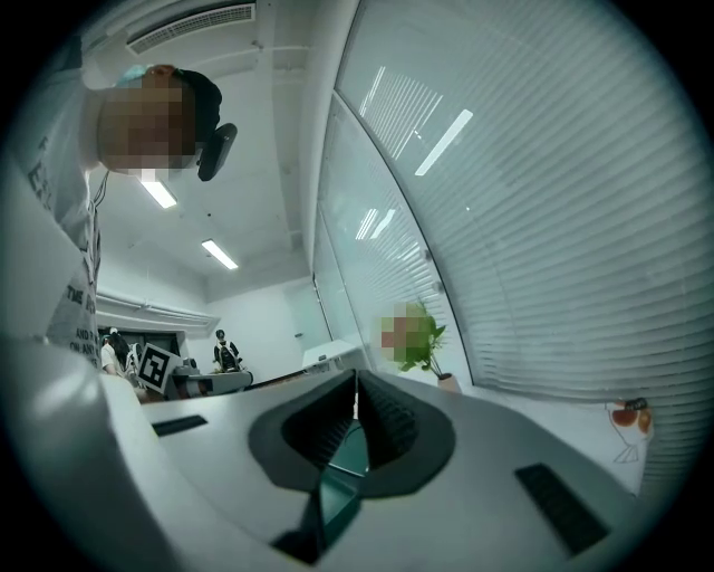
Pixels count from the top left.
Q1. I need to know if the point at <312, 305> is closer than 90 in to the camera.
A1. no

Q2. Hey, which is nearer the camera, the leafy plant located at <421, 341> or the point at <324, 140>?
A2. Looks like the leafy plant located at <421, 341>.

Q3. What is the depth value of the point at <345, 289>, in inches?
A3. About 61.8 in from the camera.

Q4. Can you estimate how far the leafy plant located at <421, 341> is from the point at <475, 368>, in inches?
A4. Just about 12.1 in.

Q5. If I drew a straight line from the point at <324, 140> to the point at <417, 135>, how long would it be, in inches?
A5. roughly 41.5 in

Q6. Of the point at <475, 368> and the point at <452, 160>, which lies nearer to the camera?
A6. The point at <452, 160>, by the look of it.

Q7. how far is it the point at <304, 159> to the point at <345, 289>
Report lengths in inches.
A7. I get 72.5 in.

